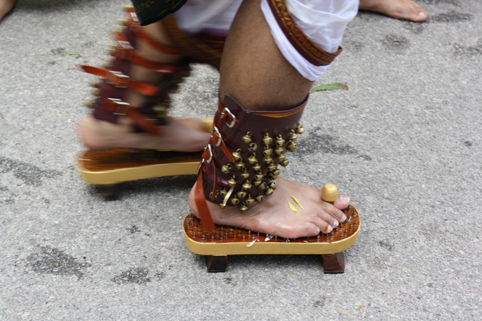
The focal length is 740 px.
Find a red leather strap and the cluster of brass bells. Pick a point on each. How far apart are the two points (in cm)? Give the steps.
Red leather strap: pixel (122, 80), depth ≈ 117.5 cm
Cluster of brass bells: pixel (255, 165), depth ≈ 110.3 cm
Offset across the image ≈ 25.0 cm
Depth offset = 117.5 - 110.3 = 7.2 cm
Straight-line distance = √(offset across the image² + depth offset²) = √(25.0² + 7.2²) = 26.0 cm
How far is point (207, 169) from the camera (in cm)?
114.4
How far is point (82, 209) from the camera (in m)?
1.283
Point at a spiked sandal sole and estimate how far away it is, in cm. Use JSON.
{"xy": [268, 244], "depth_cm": 116.3}
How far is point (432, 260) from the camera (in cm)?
121.4
